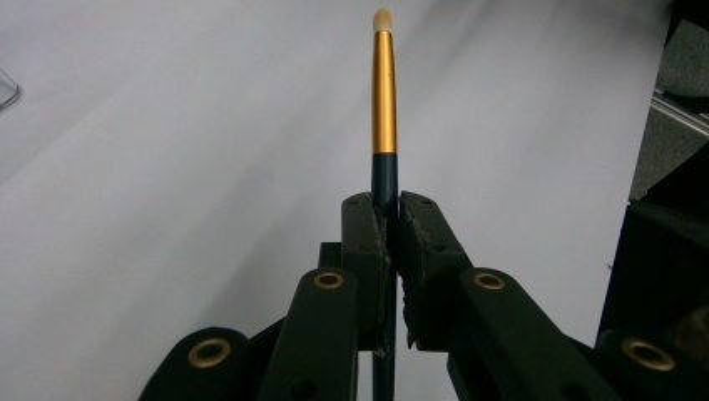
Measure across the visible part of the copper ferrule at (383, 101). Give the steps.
True span ≈ 3.1 cm
Endpoints: (383, 30), (383, 152)
Span in the image = 152 - 30 = 122 px
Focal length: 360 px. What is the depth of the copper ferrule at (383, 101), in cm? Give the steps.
Distance from the camera = focal length × true span / span in the image = 360 × 3.1 / 122 = 9.1 cm
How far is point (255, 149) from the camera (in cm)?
19.2
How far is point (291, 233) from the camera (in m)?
0.177
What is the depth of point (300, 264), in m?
0.172
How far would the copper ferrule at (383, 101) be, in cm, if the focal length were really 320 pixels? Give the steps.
Distance from the camera = focal length × true span / span in the image = 320 × 3.1 / 122 = 8.1 cm
